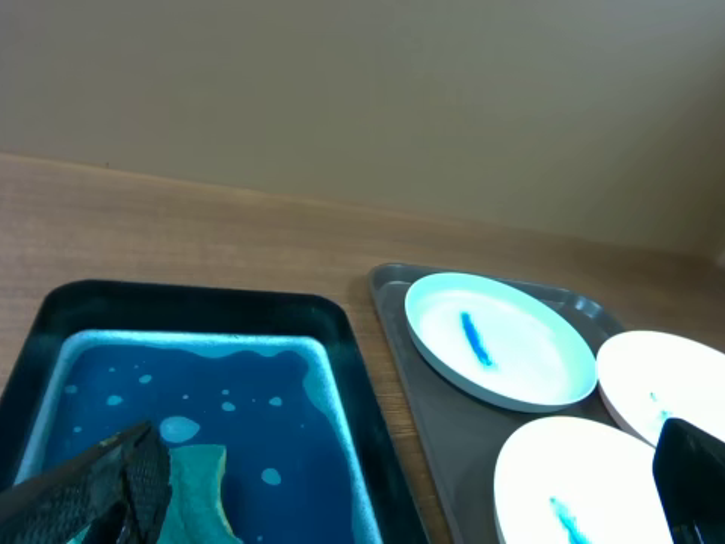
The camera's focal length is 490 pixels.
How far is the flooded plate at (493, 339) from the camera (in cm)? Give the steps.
True span ≈ 18.0 cm
Edge pixels: (405, 298), (590, 390)
Span in pixels = √((590 − 405)² + (390 − 298)²) = 207 px
Depth = focal length × true span / span in pixels = 490 × 18.0 / 207 = 42.6 cm
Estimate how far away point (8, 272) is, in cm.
34.6
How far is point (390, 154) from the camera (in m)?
0.633
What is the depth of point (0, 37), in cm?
44.2
